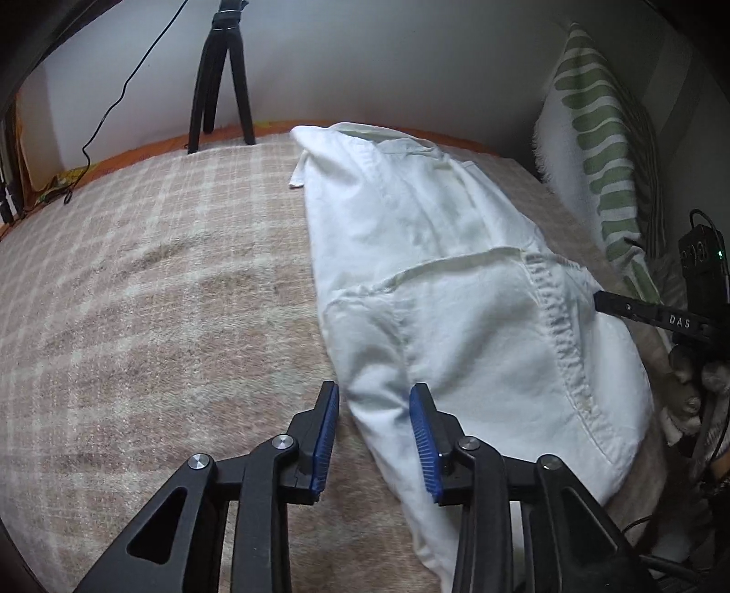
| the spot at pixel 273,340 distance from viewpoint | 14.3 centimeters |
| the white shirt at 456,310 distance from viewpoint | 15.3 centimeters |
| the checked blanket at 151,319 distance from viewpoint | 13.1 centimeters |
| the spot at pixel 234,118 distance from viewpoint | 29.0 centimeters |
